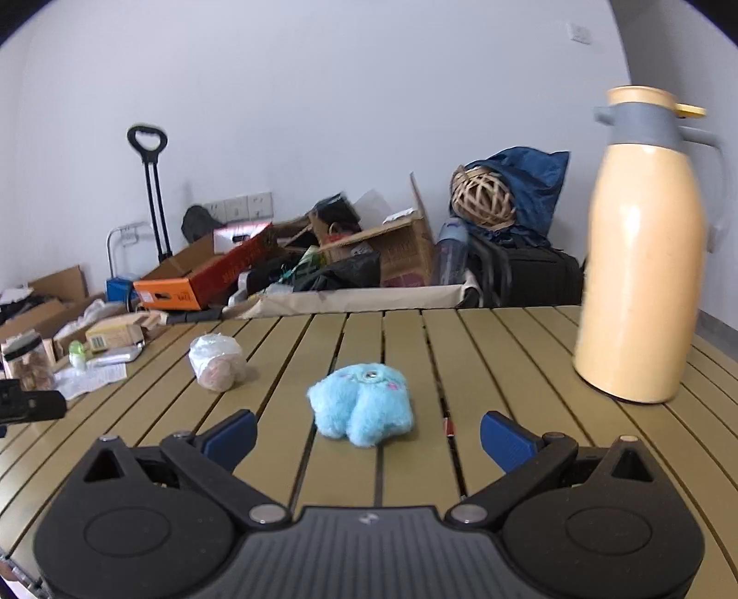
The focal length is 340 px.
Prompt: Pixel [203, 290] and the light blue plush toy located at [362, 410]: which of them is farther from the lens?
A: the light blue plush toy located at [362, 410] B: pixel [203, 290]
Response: B

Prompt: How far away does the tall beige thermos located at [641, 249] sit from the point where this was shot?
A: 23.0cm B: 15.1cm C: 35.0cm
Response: A

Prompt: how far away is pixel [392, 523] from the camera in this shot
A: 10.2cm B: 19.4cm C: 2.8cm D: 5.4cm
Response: D

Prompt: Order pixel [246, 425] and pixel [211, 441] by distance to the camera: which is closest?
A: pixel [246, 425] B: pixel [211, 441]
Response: B

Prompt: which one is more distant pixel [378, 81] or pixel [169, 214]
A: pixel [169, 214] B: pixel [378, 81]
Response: A

